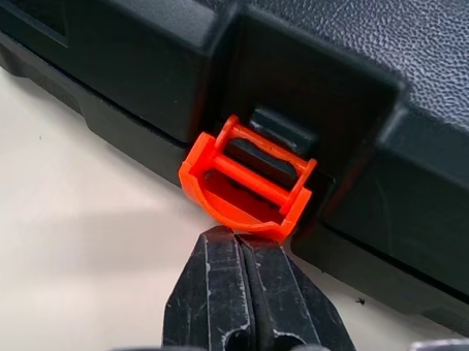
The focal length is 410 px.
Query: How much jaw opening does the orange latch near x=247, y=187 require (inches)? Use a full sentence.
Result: From the image, the width of the orange latch near x=247, y=187 is estimated at 1.2 inches.
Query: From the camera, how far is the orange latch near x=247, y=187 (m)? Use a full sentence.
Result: From where the picture was taken, the orange latch near x=247, y=187 is about 0.095 metres away.
